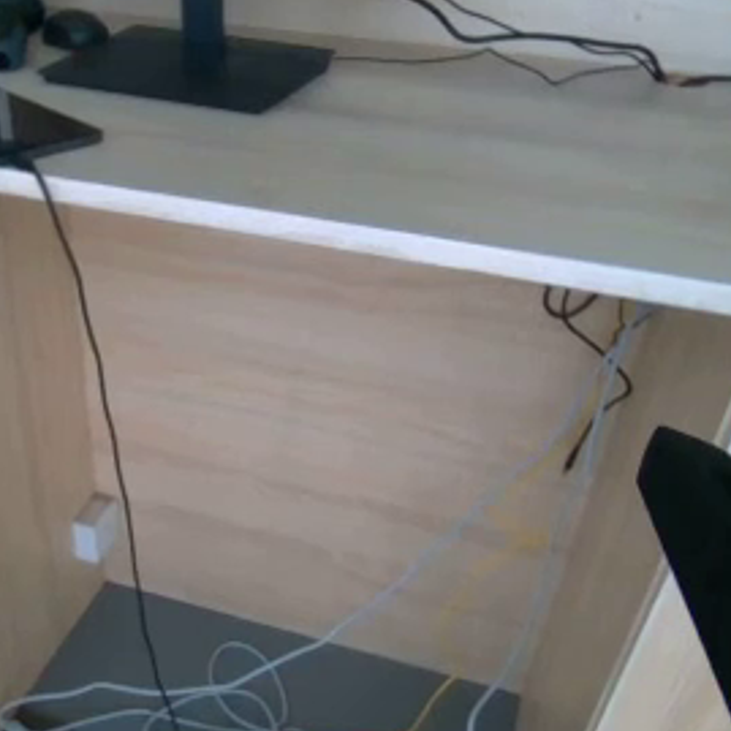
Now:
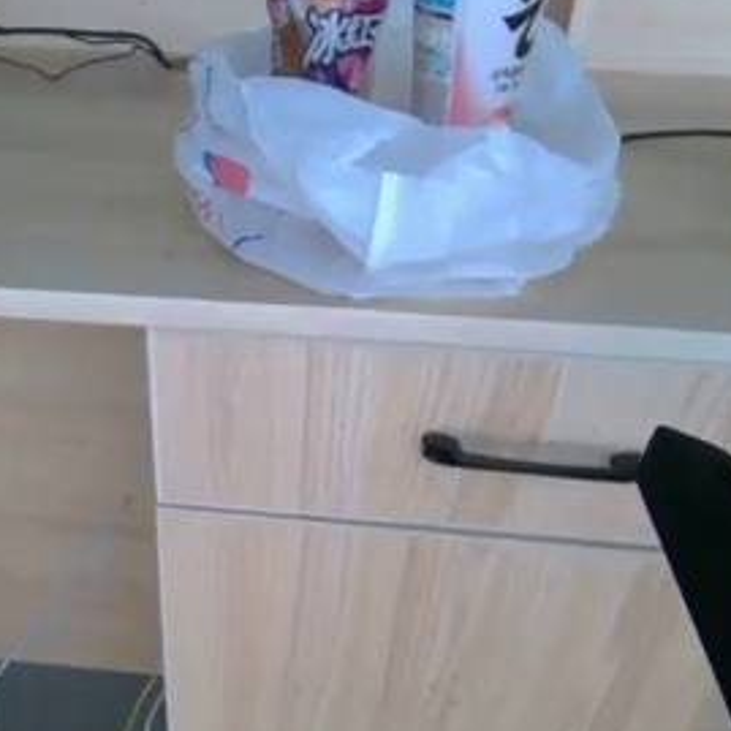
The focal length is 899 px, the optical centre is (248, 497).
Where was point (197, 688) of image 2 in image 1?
[654, 683]
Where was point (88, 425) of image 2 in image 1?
[456, 419]
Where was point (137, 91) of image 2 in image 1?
[644, 101]
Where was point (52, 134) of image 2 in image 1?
[595, 136]
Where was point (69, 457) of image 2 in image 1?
[426, 448]
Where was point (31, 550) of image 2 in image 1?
[357, 531]
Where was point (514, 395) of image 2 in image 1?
out of view
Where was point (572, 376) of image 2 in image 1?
out of view
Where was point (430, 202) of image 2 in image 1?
out of view
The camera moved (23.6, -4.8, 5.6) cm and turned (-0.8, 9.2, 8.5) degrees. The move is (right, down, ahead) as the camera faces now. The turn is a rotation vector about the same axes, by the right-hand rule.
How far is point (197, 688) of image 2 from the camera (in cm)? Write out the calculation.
Match in image 1: (654, 683)
Lens distortion: small
With the camera's turn undone = (654, 683) rotated by (0.8, -9.2, -8.5) degrees = (511, 612)
Parallax in x = 511 - 197 = 314 px
Pixels from centre = 511 - 248 = 263 px
Depth = (focal length × move right - pixels from centre × move ahead) / parallax = (899 × 23.6 - 263 × 5.6) / 314 = (21216.4 - 1472.8) / 314 = 19743.6 / 314 = 62.9 cm
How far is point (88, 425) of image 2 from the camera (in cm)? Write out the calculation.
Match in image 1: (456, 419)
Lens distortion: small
With the camera's turn undone = (456, 419) rotated by (0.8, -9.2, -8.5) degrees = (295, 390)
Parallax in x = 295 - 88 = 207 px
Pixels from centre = 295 - 248 = 47 px
Depth = (focal length × move right - pixels from centre × move ahead) / parallax = (899 × 23.6 - 47 × 5.6) / 207 = (21216.4 - 263.2) / 207 = 20953.2 / 207 = 101.2 cm
